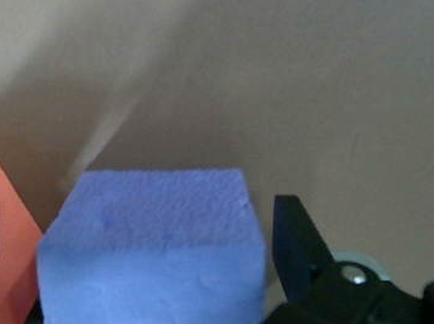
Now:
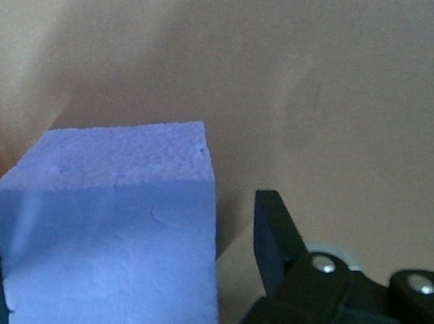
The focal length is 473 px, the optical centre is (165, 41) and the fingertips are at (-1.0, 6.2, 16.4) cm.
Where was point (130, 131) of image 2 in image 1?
[168, 178]
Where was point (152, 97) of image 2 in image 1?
[188, 128]
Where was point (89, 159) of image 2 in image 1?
[132, 212]
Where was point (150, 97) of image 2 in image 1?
[186, 128]
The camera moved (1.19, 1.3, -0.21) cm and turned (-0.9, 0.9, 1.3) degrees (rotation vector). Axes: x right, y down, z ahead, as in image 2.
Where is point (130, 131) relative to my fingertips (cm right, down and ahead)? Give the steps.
Same point in image 1: (168, 178)
Lens distortion: small
Without the rotation = (168, 178) rotated by (0.9, -0.9, -1.3) degrees = (164, 170)
Disparity in y = 170 − 131 = 39 px
Pixels from centre = 170 − 41 = 129 px
Depth = (focal length × move down − pixels from centre × move ahead) ÷ disparity = (473 × 1.3 − 129 × (-0.21)) ÷ 39 = (614.9 − (-27.09)) ÷ 39 = 641.99 ÷ 39 = 16.5 cm
Right of the camera = (x − centre x) × depth ÷ focal length = (130 − 165) × 16.5 ÷ 473 = -1.2 cm
Down from the camera = (y − centre y) × depth ÷ focal length = (131 − 41) × 16.5 ÷ 473 = 3.1 cm
From the fingertips = (right, down, depth) − fingertips = (-1.2, 3.1, 16.5) − (-1.0, 6.2, 16.4) = (-0.2, -3.1, 0.1) cm
Between the fingers? no
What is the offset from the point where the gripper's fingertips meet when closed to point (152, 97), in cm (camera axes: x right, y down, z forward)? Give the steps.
Same point in image 1: (188, 128)
Lens distortion: small
Without the rotation = (188, 128) rotated by (0.9, -0.9, -1.3) degrees = (182, 120)
Disparity in x = 182 − 152 = 30 px
Pixels from centre = 182 − 165 = 17 px
Depth = (focal length × move right − pixels from centre × move ahead) ÷ disparity = (473 × 1.19 − 17 × (-0.21)) ÷ 30 = (562.87 − (-3.57)) ÷ 30 = 566.44 ÷ 30 = 18.9 cm
Right of the camera = (x − centre x) × depth ÷ focal length = (152 − 165) × 18.9 ÷ 473 = -0.5 cm
Down from the camera = (y − centre y) × depth ÷ focal length = (97 − 41) × 18.9 ÷ 473 = 2.2 cm
From the fingertips = (right, down, depth) − fingertips = (-0.5, 2.2, 18.9) − (-1.0, 6.2, 16.4) = (0.5, -4.0, 2.5) cm
Between the fingers? no
